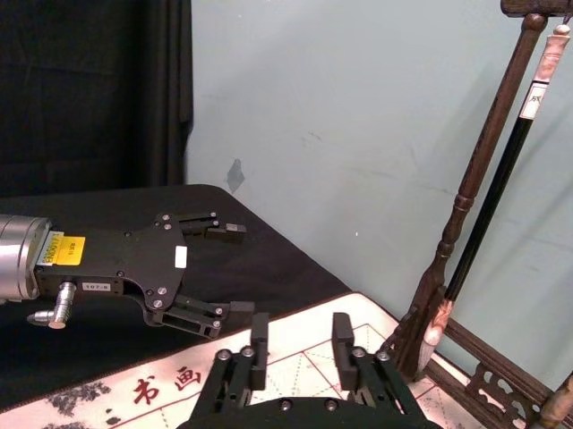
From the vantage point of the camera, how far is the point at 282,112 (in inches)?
22.72

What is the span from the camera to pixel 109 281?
0.238 meters

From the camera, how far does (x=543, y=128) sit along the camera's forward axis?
29.7 centimetres

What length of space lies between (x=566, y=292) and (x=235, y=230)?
0.953 ft

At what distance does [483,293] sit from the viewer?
14.01 inches

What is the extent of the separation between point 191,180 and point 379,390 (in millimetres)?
849

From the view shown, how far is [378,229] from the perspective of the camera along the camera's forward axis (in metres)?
0.452

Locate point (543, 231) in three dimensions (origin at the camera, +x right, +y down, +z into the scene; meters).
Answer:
(0.228, 0.015, 0.308)

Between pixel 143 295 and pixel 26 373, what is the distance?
0.512 feet

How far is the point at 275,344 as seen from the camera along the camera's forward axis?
37.5 centimetres

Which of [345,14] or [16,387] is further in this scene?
[345,14]

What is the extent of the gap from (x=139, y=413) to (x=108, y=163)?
25.49 inches

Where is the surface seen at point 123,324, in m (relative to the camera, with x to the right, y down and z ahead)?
(-0.169, 0.116, 0.367)

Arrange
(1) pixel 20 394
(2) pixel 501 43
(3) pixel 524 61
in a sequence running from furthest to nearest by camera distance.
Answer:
(2) pixel 501 43 → (1) pixel 20 394 → (3) pixel 524 61

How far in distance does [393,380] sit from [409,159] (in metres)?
0.320

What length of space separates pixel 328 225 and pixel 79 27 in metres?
0.607

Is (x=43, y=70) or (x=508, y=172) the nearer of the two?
(x=508, y=172)

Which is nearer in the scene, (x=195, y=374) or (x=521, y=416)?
(x=521, y=416)

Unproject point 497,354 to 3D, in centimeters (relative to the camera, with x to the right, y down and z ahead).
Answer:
(15.4, 10.2, 25.3)

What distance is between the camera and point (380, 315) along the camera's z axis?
1.444 feet

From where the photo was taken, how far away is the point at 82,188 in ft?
2.545

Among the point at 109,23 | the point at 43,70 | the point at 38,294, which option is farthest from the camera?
the point at 109,23

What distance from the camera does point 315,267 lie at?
526 mm
